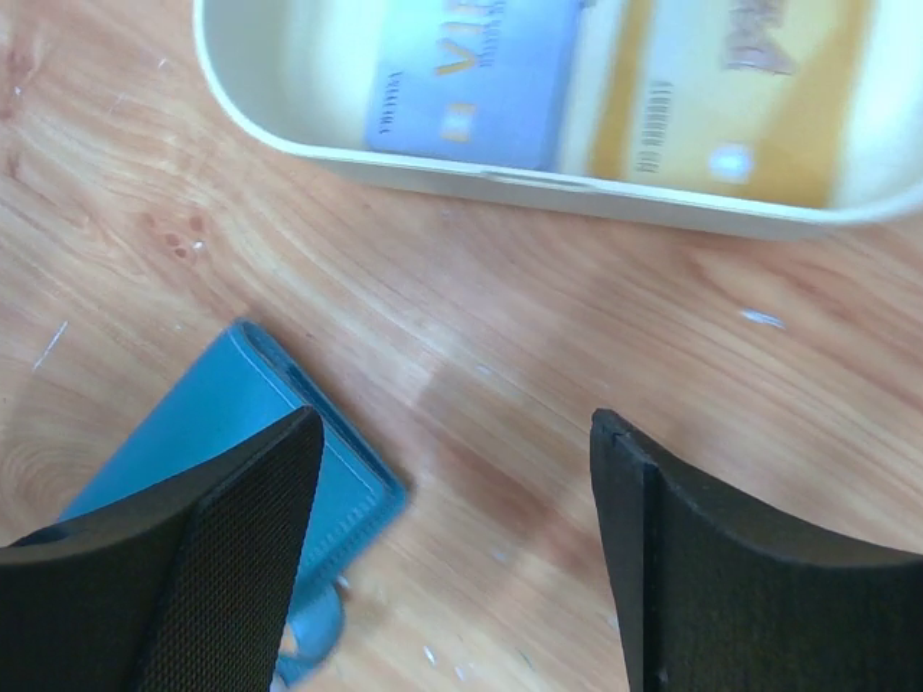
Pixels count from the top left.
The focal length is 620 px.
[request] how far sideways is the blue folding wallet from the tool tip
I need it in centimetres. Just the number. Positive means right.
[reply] -6.5
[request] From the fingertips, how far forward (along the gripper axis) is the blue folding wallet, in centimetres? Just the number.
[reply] 2.9
